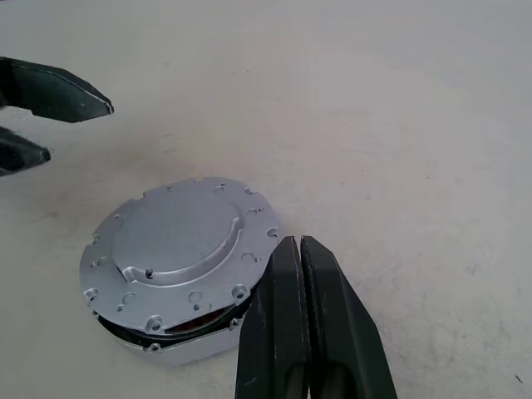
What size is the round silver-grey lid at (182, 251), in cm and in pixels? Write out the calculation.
Actual size ≈ 8.9 cm
Endpoints: (83, 291), (275, 214)
Size in the image = √((275 - 83)² + (291 - 214)²) = 207 px
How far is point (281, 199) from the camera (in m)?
0.225
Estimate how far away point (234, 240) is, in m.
0.131
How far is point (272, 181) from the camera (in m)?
0.238
